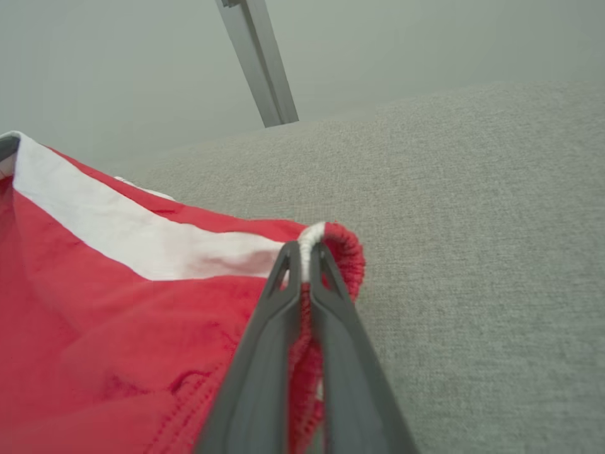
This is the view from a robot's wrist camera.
### Please tell me the depth of the spot at (307, 244) as seen from the camera. (in cm) Number only.
10.0

### Not the pixel distance, the real one: how far is the spot at (392, 54) from the spot at (309, 73)? (in cm) Number only.
15.1

### Find the depth of the spot at (309, 73). (in cm) Number only.
58.0

### Give me the depth of the spot at (278, 29). (in cm) Number only.
53.4

### Where along the depth axis is the spot at (532, 173), counting from the camera? (in cm) Number only.
17.8

### Range to the spot at (462, 246)? (in cm) Number only.
15.4

